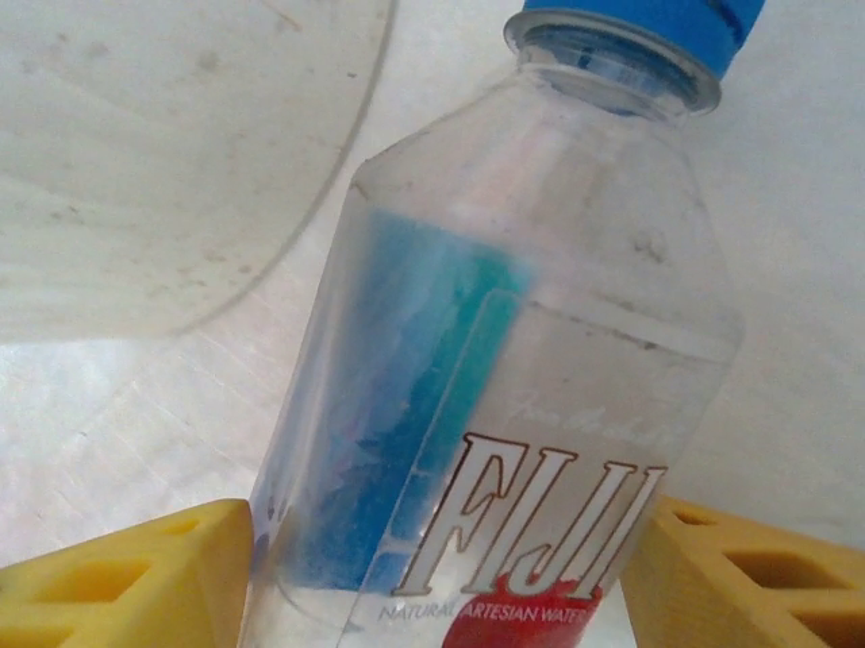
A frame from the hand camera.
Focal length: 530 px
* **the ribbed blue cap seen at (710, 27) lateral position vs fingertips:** right 0.03 m
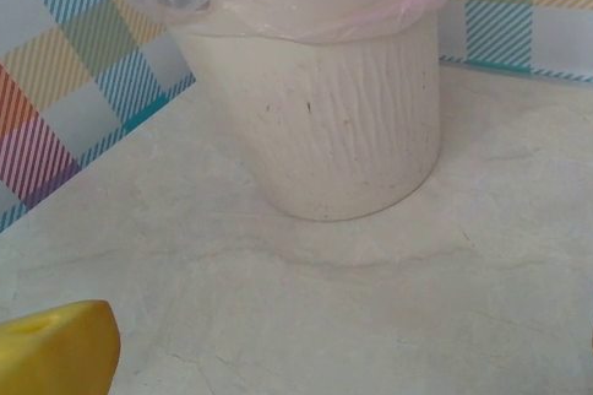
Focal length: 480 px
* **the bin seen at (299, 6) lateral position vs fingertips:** left 0.03 m
